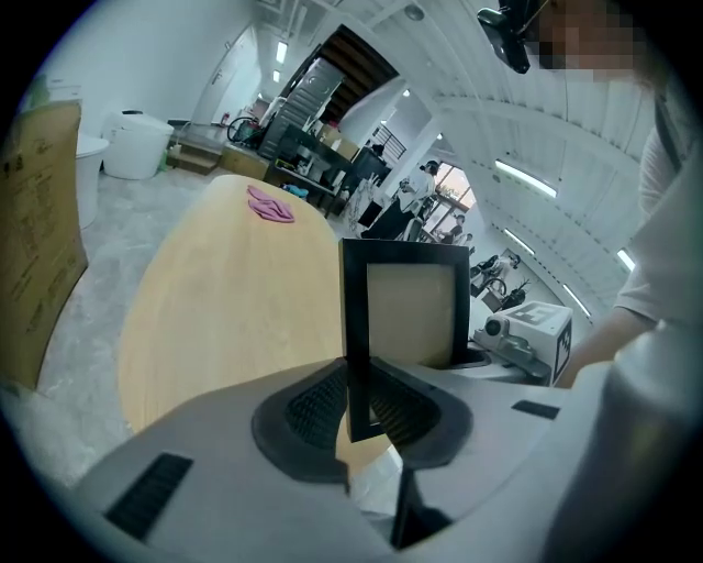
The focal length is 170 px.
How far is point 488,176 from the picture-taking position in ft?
9.776

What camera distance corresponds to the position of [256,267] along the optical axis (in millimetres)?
294

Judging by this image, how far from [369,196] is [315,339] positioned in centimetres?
250.7

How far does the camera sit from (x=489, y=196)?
3.773 meters

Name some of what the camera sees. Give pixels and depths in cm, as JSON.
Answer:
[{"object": "pink cloth", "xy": [270, 205], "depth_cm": 48.7}]

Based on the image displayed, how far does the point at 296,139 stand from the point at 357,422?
2166 mm

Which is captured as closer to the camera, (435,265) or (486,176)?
(435,265)

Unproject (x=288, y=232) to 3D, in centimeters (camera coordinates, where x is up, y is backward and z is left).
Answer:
(13.8, -46.3, 19.8)

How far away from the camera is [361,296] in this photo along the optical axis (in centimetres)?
10.2

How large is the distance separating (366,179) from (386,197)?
0.598m

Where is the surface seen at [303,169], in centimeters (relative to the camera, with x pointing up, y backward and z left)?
(148.8, -197.3, 69.8)

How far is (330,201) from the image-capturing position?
8.597 ft

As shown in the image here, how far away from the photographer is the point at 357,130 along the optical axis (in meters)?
2.337

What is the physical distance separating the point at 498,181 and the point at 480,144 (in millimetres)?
811

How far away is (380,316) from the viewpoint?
10.9cm

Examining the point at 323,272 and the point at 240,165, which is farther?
the point at 240,165

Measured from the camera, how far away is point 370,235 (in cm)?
237.2
